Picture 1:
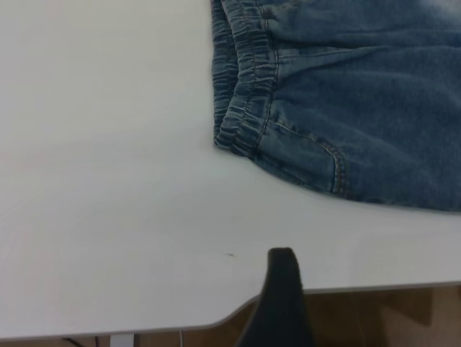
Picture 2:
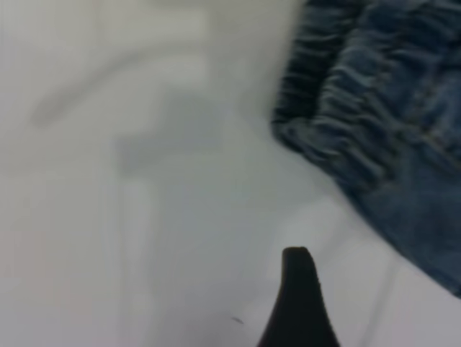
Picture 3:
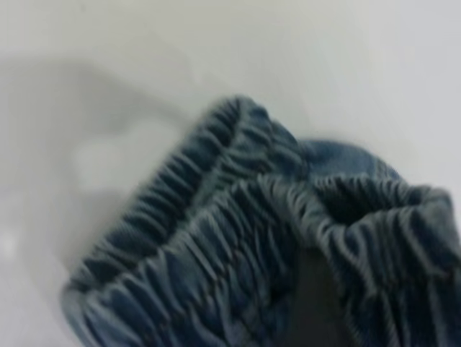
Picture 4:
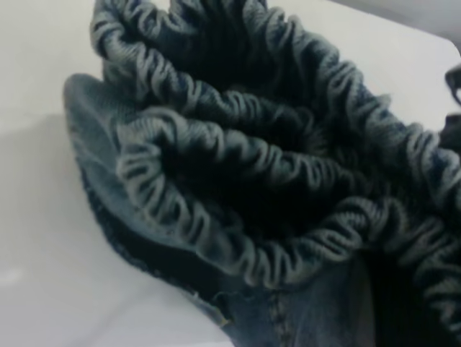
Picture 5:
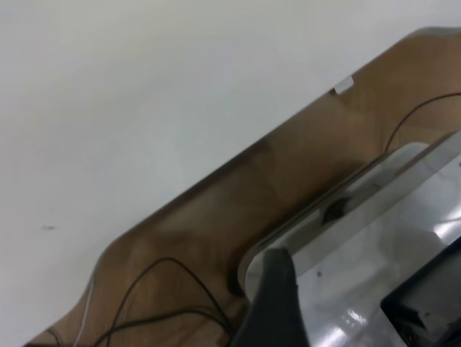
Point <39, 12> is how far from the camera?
0.333 meters
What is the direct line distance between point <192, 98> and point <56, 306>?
0.179 meters
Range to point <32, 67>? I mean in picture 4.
0.281 meters
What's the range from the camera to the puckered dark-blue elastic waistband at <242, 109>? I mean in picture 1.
0.462 meters
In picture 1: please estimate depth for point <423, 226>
0.422 meters
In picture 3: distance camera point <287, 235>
0.143 meters
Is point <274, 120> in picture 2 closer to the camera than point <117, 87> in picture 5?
Yes
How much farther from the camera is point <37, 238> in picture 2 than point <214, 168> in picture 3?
0.032 meters
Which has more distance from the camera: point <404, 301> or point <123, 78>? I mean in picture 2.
Point <404, 301>
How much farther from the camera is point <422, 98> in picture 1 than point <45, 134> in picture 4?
0.204 meters
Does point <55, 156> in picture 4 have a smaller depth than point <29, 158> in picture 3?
No
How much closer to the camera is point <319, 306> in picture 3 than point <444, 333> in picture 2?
0.120 meters
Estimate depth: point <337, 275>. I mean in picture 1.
0.395 meters
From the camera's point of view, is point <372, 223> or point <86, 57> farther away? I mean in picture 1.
Point <86, 57>
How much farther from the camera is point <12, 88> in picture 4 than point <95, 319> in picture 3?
0.140 meters
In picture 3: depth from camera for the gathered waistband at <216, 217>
0.143 meters
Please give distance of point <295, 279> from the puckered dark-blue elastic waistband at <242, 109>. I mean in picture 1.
0.370 meters
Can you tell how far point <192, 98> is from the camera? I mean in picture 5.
0.346 meters
